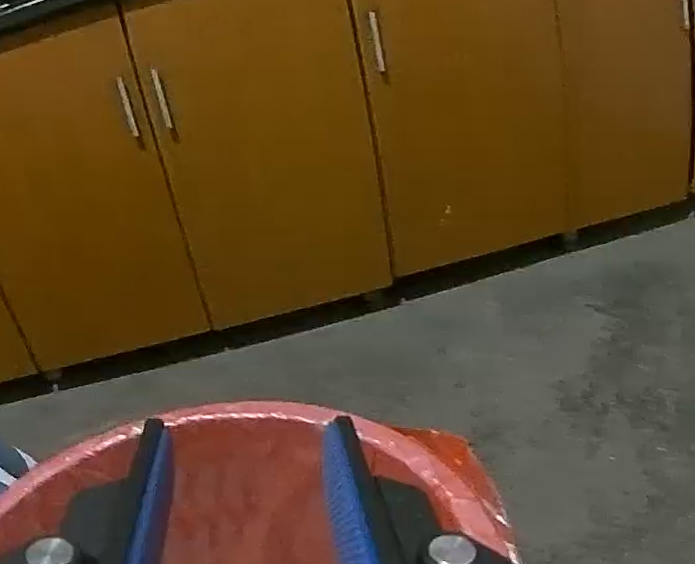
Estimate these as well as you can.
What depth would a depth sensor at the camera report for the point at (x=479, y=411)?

about 100.6 centimeters

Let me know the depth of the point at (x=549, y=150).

about 120.8 centimeters

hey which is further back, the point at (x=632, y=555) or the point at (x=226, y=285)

the point at (x=226, y=285)

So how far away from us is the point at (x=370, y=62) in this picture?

about 103.5 centimeters

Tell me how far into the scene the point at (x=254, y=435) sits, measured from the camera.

about 34.0 centimeters

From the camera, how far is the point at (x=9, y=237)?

about 100.7 centimeters

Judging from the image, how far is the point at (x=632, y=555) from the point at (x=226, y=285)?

about 85.7 centimeters

